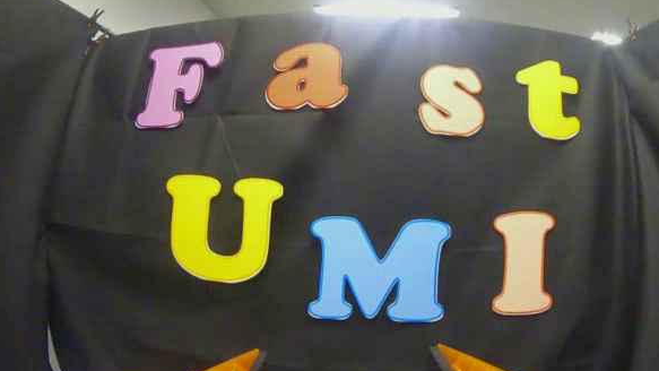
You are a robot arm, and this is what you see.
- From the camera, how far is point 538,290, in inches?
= 30.0
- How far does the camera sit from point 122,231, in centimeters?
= 86.9
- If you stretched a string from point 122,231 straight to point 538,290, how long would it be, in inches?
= 43.2
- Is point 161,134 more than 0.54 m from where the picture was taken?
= yes
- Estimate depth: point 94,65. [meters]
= 1.056
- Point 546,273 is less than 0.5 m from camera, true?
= no
